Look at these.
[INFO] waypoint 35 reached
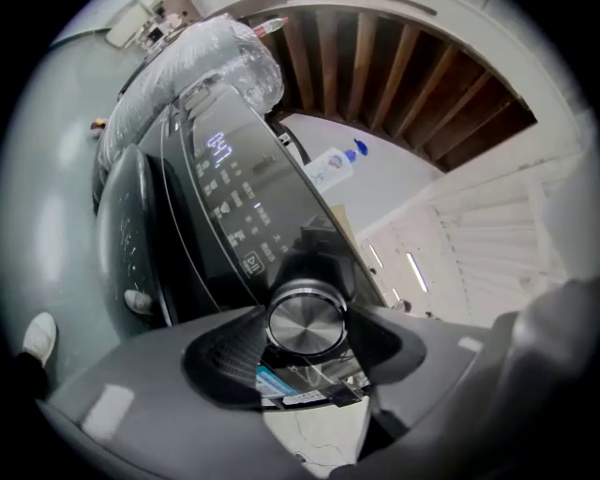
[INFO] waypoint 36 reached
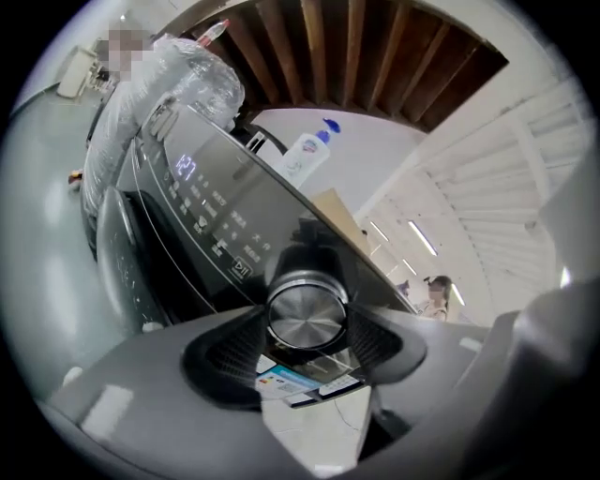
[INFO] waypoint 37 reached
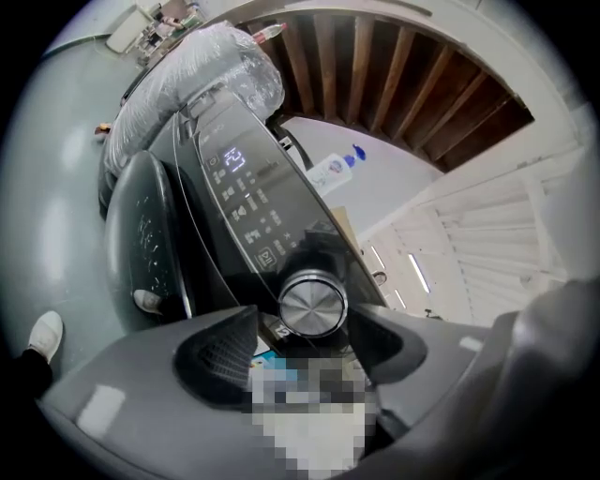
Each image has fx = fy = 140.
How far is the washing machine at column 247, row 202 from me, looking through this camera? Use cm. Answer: Along the camera's viewing axis, the washing machine at column 247, row 202 is 13.7 cm out.
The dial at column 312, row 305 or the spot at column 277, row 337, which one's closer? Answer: Of the dial at column 312, row 305 and the spot at column 277, row 337, the one nearer the lens is the dial at column 312, row 305.
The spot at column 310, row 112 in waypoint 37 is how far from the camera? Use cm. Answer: The spot at column 310, row 112 in waypoint 37 lies at roughly 141.2 cm from the camera.
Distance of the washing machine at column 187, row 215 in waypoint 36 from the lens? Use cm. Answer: In camera coordinates, the washing machine at column 187, row 215 in waypoint 36 has a depth of 11.0 cm.
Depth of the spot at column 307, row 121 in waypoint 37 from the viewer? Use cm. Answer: The depth at the spot at column 307, row 121 in waypoint 37 is 148.3 cm.
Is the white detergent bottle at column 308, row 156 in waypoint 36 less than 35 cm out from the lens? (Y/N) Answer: Y
